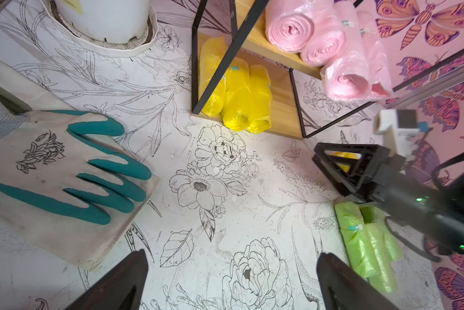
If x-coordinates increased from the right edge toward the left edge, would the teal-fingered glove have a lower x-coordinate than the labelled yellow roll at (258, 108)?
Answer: No
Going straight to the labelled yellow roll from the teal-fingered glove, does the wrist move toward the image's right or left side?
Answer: Right
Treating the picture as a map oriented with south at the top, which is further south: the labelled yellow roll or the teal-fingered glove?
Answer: The labelled yellow roll
